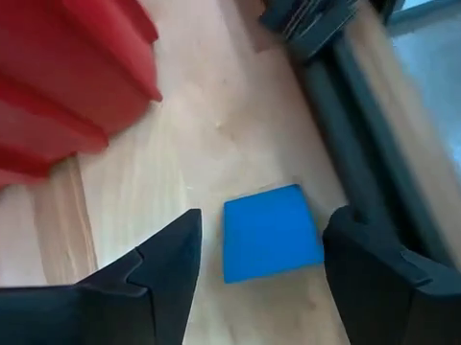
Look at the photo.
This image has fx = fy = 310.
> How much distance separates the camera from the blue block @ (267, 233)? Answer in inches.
about 4.3 in
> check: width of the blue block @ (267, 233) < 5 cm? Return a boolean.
true
